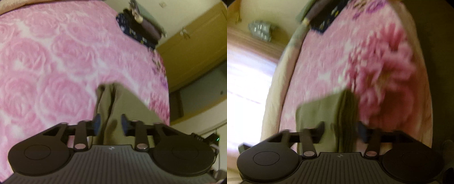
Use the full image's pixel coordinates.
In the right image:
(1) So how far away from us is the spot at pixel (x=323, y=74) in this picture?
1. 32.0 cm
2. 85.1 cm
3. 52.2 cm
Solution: 1
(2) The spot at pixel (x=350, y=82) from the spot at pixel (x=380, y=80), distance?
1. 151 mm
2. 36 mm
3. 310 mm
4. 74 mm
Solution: 4
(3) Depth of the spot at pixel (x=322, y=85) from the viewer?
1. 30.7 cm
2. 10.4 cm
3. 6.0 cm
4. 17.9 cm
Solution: 1
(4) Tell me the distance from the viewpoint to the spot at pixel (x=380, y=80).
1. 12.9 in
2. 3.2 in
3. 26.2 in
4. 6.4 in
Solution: 4
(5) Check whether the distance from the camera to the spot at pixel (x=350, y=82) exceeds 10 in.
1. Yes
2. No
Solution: 2
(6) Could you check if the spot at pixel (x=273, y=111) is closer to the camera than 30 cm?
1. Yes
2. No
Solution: 2
